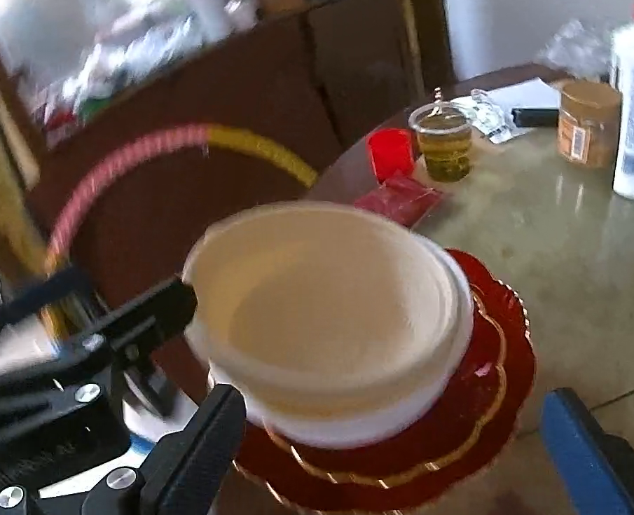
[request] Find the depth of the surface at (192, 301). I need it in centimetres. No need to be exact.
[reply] About 15 centimetres.
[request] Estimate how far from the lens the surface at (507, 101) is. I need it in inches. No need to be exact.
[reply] About 22 inches.
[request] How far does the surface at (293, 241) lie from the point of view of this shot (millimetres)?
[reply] About 259 millimetres.
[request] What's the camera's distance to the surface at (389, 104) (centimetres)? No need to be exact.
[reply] About 151 centimetres.
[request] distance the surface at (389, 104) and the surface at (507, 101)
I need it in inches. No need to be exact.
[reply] About 40 inches.
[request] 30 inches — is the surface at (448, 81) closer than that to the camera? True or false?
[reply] False.
